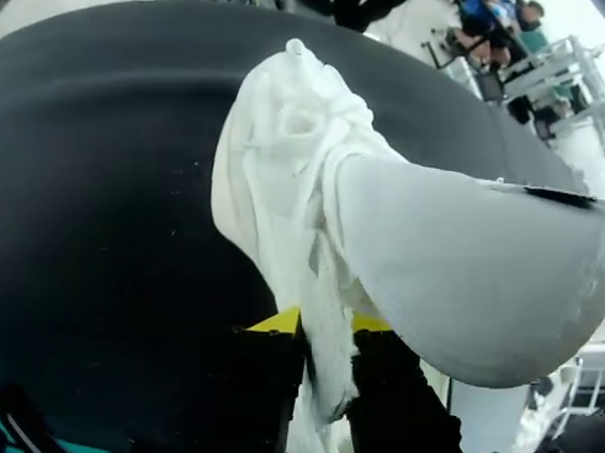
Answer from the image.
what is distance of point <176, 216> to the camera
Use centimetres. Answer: 15.0 cm
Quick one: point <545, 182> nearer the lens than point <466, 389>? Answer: no
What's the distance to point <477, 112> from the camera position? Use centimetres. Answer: 33.5 cm
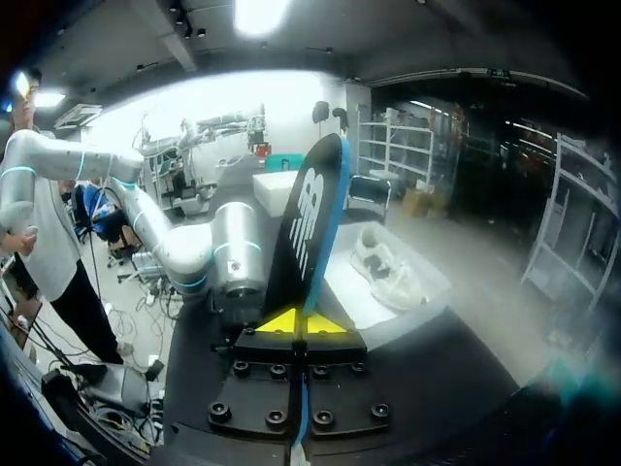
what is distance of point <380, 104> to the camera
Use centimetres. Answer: 417.2 cm
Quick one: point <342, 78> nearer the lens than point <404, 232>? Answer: no
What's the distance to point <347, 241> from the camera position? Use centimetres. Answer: 64.4 cm
